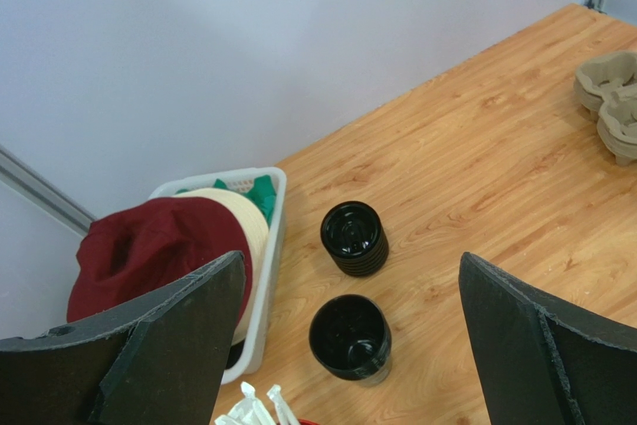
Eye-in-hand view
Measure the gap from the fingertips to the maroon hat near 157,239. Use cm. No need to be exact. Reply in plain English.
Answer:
It's 37 cm.
